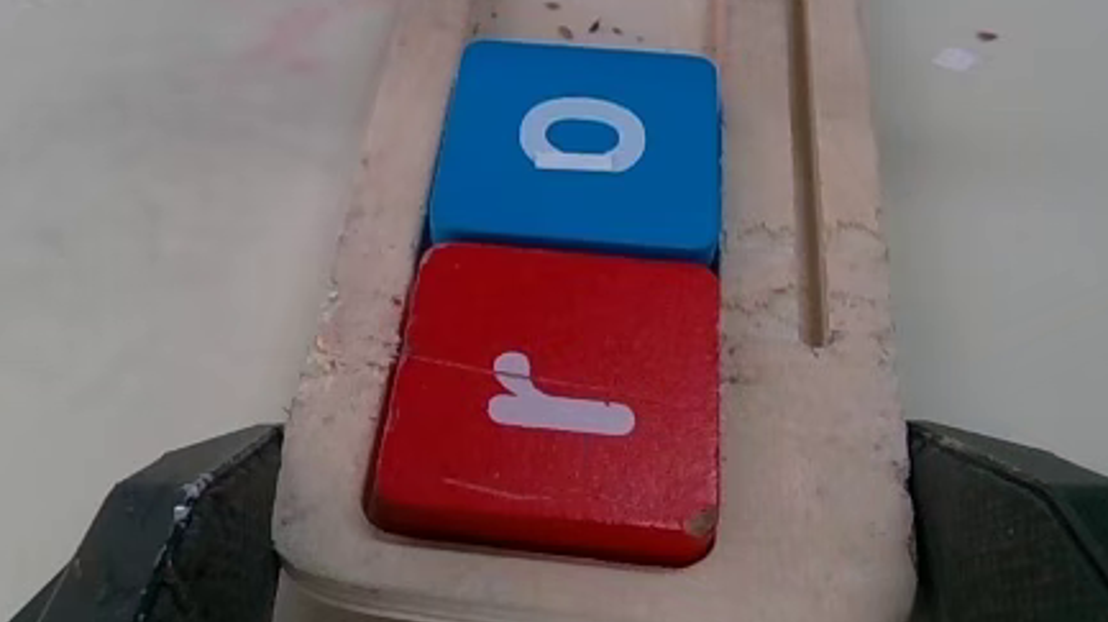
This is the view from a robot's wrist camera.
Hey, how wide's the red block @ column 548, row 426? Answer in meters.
Probably around 0.030 m.
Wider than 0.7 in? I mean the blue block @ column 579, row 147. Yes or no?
Yes
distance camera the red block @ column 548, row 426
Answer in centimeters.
About 9.0 cm from the camera.
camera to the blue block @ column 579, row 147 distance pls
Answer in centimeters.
Maybe 10.7 cm.
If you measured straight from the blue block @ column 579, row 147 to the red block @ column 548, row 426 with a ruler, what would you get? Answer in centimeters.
Close to 3.4 cm.
